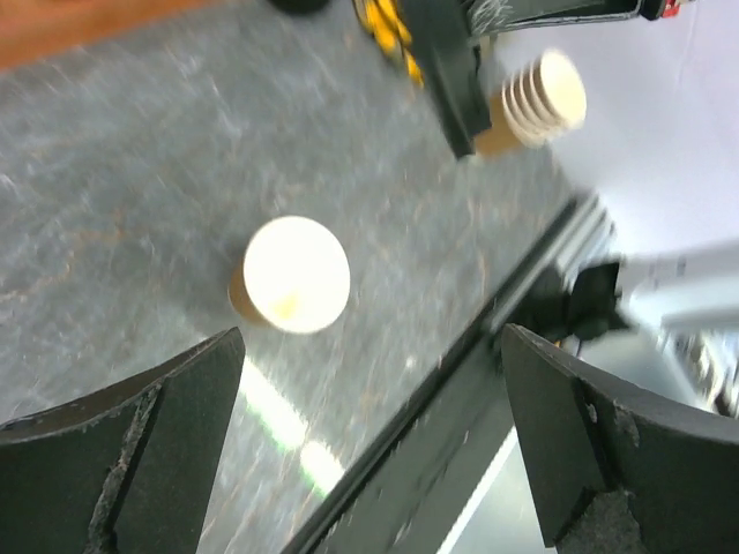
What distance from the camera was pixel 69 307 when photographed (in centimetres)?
34.0

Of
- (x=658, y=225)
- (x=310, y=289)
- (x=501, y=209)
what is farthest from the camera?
(x=658, y=225)

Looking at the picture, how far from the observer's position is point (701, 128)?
65.2 cm

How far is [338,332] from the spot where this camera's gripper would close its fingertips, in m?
0.319

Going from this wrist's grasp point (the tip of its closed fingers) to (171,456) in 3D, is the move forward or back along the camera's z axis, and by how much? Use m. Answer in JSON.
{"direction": "back", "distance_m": 0.052}

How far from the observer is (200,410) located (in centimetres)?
11.2

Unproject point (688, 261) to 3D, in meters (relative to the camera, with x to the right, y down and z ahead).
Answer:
(0.311, -0.017, 0.446)

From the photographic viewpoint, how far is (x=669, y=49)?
62.1 centimetres

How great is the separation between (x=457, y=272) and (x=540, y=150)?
30.6cm

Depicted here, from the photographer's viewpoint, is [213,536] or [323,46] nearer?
[213,536]

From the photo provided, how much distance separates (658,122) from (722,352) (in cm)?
55.6

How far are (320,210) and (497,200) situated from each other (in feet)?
0.950

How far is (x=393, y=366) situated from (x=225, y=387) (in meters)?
0.373

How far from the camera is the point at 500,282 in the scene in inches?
24.33

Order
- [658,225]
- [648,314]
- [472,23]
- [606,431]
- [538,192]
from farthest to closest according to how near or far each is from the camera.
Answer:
[658,225] > [538,192] > [648,314] > [472,23] > [606,431]

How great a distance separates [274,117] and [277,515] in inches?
15.15

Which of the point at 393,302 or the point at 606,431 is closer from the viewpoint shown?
the point at 606,431

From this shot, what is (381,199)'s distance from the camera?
0.529 m

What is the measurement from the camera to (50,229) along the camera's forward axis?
342 mm

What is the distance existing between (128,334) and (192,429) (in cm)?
29.4

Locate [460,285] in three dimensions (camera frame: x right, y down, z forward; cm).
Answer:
(10.6, 0.9, 57.3)

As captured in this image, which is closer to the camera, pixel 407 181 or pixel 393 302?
pixel 393 302

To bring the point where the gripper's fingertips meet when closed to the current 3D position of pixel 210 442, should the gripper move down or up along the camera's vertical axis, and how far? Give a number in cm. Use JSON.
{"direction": "down", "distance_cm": 2.5}

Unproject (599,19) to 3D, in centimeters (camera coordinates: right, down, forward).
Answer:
(11.2, -13.0, 22.4)

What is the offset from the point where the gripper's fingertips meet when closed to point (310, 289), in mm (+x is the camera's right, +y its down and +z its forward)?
(-50, -10, 204)

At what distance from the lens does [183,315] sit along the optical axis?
383mm

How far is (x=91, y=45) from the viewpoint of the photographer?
384mm
